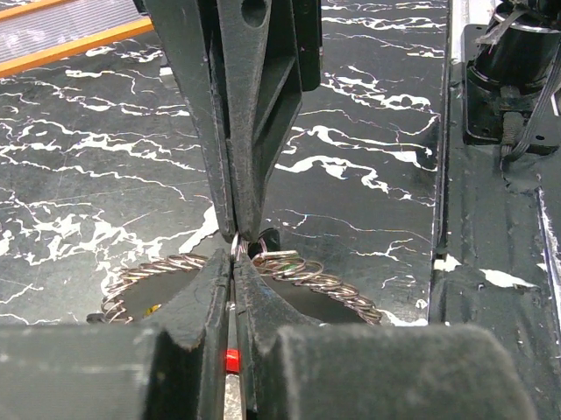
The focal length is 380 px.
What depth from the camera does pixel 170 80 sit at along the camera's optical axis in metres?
0.411

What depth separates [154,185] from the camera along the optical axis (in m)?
0.316

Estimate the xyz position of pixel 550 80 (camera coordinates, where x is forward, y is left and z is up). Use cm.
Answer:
(35.0, -22.9, 11.1)

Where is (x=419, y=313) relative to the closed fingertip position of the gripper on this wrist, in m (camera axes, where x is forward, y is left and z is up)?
(0.097, -0.105, -0.046)

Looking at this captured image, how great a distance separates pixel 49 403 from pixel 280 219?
0.872 ft

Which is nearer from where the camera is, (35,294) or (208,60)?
(208,60)

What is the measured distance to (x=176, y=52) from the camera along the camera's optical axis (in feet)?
0.411

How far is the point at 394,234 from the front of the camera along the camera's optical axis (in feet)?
0.929

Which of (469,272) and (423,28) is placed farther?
(423,28)

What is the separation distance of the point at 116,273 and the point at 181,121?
17.4 centimetres

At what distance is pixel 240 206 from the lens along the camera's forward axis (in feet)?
0.453

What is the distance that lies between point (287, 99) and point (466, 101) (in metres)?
0.262

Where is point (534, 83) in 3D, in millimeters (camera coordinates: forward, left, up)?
(367, -227, 114)

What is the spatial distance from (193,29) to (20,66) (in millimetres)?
415

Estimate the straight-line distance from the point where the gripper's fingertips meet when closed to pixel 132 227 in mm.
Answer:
170

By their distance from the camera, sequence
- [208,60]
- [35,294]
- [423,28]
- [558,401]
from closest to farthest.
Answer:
[558,401] < [208,60] < [35,294] < [423,28]

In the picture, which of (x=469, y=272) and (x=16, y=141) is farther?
(x=16, y=141)

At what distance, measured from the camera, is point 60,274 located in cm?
26.2

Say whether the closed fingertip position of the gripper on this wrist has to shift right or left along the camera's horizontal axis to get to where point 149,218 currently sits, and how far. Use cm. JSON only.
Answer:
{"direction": "left", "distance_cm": 8.6}

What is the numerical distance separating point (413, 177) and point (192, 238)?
183 mm

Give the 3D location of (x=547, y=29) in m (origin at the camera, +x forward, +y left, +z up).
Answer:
(0.327, -0.212, 0.144)

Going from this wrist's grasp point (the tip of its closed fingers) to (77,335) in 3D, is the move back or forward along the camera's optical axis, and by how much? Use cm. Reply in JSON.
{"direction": "back", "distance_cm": 11.7}

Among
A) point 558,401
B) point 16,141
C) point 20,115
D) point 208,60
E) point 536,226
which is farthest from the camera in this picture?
point 20,115

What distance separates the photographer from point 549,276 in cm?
26.4

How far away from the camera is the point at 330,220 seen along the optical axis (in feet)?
0.957

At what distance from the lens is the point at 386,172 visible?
32.2 centimetres

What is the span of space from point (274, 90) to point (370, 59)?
0.322 metres
